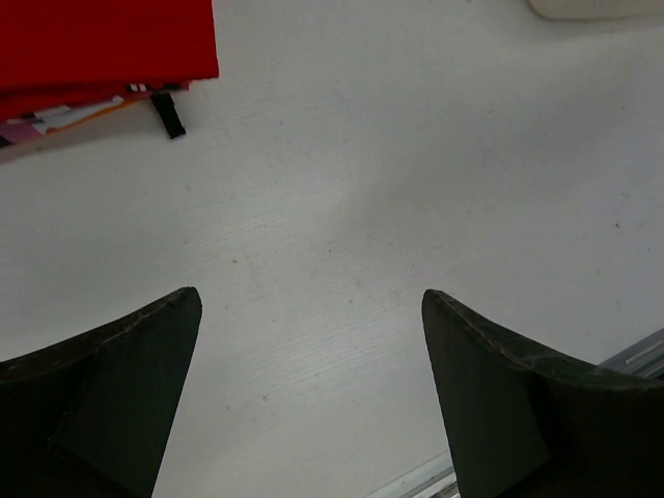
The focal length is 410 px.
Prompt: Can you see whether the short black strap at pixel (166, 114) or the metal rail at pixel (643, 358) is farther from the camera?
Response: The metal rail

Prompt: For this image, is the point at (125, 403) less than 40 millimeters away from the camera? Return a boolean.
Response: False

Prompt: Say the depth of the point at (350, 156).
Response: 429 millimeters

